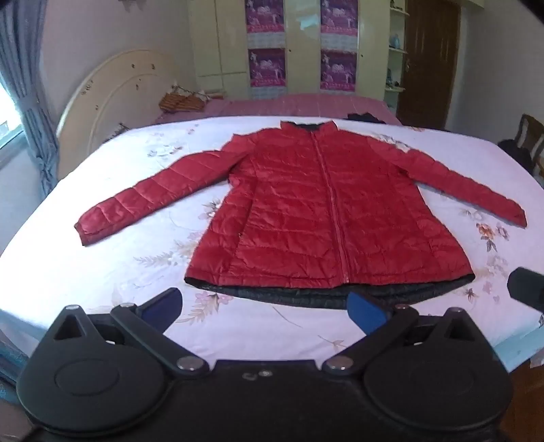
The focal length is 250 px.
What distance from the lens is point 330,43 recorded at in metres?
2.02

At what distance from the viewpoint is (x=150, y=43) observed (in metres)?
1.45

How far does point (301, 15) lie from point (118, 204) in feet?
8.44

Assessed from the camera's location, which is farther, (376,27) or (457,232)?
(376,27)

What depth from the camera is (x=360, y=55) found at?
2071mm

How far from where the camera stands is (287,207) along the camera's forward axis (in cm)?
47.3

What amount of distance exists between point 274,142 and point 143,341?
67.5 centimetres

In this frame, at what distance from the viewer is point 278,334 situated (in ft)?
1.00

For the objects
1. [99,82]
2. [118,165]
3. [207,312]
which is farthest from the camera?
[99,82]

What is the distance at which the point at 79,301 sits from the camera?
337 mm

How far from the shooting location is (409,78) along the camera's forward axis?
2478 millimetres

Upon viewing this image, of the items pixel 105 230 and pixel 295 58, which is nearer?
pixel 105 230

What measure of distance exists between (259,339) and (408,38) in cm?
358.5

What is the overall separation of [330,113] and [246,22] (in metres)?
1.47

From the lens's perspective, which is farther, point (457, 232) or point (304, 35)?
point (304, 35)

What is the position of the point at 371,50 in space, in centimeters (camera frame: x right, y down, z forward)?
(109.7, -189.2, 200.6)

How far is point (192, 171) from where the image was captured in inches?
22.88

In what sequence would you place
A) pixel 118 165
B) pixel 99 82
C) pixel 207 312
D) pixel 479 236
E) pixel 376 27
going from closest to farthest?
pixel 207 312 < pixel 479 236 < pixel 118 165 < pixel 99 82 < pixel 376 27

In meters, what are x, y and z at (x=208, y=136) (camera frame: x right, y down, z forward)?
(-0.190, -0.309, 0.781)

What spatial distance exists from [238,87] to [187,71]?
1.956 ft

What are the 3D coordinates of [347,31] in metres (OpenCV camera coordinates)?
(0.829, -2.034, 1.898)

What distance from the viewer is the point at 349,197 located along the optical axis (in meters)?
0.48

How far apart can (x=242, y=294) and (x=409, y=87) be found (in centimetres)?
353.0
